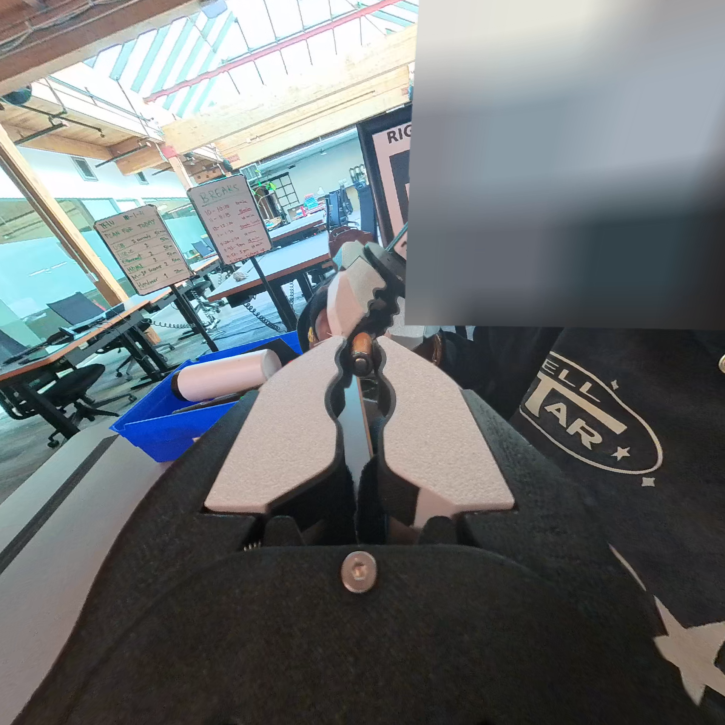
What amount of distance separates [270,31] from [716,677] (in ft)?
22.10

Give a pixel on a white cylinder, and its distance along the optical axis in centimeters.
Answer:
[227,374], 56.0 centimeters

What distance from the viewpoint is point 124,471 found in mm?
564

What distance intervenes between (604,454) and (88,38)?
497.9cm

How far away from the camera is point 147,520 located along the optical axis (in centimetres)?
6.0

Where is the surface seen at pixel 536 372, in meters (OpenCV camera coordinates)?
(0.177, 0.010, 0.310)

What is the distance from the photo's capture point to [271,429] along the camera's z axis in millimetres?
81

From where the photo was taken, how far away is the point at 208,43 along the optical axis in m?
4.41

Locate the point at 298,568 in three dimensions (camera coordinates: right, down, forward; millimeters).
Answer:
(-10, 34, 50)

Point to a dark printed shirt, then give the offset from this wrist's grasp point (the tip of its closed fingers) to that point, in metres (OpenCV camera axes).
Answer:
(612, 471), offset (0.167, 0.082, 0.059)

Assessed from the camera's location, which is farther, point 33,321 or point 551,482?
point 33,321

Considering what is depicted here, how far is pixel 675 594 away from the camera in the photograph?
0.16 m

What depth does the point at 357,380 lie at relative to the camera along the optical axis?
1.851ft

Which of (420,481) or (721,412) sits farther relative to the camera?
(721,412)

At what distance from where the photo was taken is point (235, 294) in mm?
1836

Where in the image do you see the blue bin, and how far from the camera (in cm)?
[165, 424], 47.1 cm

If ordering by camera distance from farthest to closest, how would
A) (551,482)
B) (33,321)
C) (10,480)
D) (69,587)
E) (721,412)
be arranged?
(33,321) > (10,480) > (69,587) > (721,412) > (551,482)

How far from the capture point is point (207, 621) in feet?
0.14

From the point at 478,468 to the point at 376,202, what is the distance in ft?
2.02

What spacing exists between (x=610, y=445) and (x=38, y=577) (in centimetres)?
68.5
